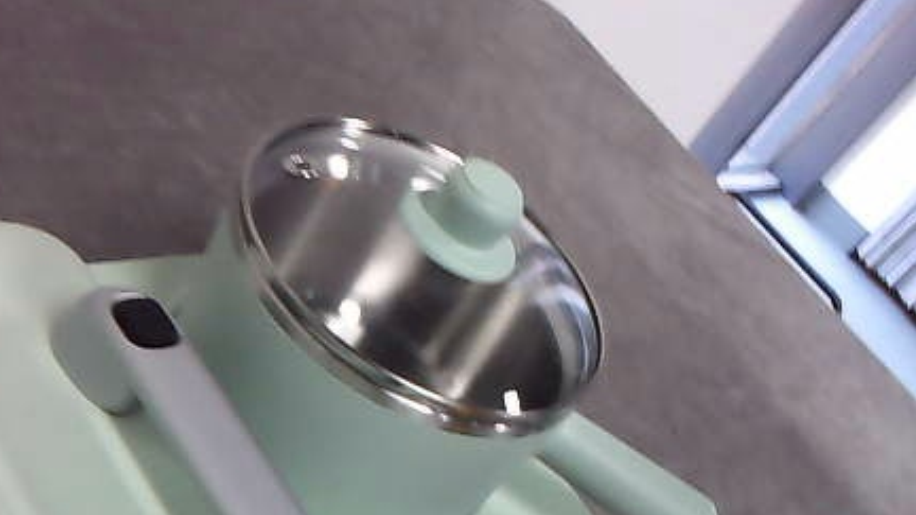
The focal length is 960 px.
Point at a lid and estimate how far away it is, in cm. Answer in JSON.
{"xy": [399, 257], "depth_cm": 35.2}
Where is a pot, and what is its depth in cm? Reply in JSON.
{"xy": [437, 363], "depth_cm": 33.2}
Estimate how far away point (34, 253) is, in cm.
34.6
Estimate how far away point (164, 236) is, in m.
0.512
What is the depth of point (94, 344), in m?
0.301
